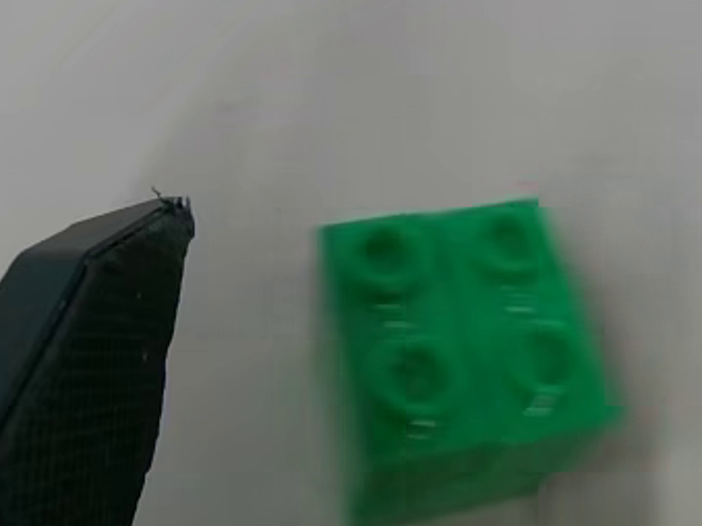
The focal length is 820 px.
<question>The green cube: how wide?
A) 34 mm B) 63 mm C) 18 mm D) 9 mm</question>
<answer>A</answer>
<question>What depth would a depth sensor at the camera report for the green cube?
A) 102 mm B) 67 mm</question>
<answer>A</answer>
